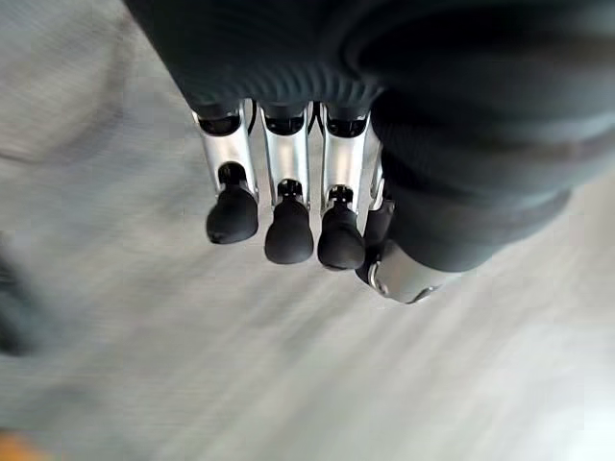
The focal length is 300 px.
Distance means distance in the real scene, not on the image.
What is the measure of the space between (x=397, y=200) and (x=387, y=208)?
60 mm

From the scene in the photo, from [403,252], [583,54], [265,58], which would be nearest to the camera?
[583,54]

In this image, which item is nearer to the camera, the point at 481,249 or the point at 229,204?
the point at 481,249

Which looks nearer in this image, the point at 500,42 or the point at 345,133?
the point at 500,42

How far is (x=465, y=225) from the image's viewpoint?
0.267ft

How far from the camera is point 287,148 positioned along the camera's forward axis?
0.139m

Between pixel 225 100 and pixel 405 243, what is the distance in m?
0.078

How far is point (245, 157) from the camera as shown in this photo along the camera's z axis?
0.135 meters

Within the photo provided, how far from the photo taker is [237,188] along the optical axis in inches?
5.39

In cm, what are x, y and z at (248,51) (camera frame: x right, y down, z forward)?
(-1.4, -4.2, 6.5)

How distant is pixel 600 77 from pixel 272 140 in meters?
0.114

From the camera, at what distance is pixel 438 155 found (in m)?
0.068

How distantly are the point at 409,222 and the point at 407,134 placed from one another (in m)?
0.037

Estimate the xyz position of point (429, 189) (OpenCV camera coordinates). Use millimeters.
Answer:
(30, -15, 78)

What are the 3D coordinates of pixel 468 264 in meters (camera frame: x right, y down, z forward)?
(0.053, 0.006, 0.104)

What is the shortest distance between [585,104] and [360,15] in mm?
41

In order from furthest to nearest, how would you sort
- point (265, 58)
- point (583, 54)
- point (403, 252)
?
point (403, 252) > point (265, 58) > point (583, 54)

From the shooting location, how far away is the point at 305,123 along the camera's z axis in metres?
0.137

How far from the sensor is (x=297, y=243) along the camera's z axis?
0.462 feet

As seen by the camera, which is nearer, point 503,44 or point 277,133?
point 503,44

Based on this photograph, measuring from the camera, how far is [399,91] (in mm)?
62

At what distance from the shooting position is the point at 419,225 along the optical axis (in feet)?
0.302
